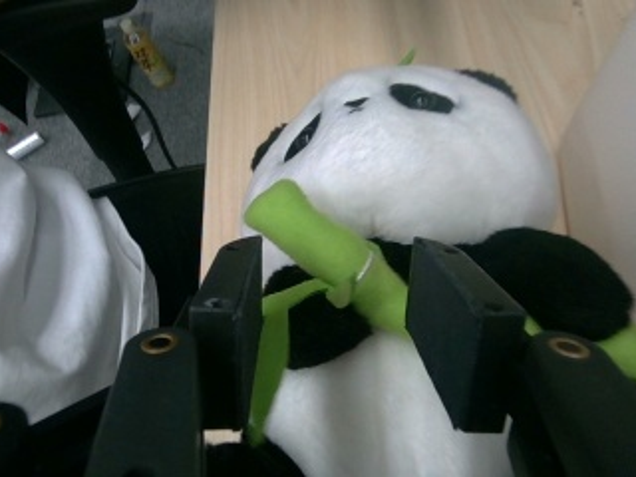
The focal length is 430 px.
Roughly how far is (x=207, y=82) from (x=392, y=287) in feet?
4.008

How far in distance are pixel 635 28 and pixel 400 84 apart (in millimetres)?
98

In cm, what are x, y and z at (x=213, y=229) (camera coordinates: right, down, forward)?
(-6.8, -0.6, 27.9)

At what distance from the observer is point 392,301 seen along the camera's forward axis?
127 mm

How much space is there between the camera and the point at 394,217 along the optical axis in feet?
0.497

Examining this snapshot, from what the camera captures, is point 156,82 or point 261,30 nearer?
point 261,30

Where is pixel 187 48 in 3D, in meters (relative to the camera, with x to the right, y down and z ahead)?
(-0.392, -0.570, 1.272)

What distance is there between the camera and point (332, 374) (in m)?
0.137

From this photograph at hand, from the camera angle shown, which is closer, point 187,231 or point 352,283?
point 352,283

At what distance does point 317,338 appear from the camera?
130 mm

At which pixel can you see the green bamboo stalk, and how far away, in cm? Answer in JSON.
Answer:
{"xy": [340, 265], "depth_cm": 13.0}

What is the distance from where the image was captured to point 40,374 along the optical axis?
272mm

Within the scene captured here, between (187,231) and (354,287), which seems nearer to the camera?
(354,287)

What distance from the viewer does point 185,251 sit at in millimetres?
396

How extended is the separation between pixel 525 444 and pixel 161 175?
0.539 m

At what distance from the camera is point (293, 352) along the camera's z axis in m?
0.128

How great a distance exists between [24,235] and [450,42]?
343 mm

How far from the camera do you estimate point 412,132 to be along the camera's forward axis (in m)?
0.155
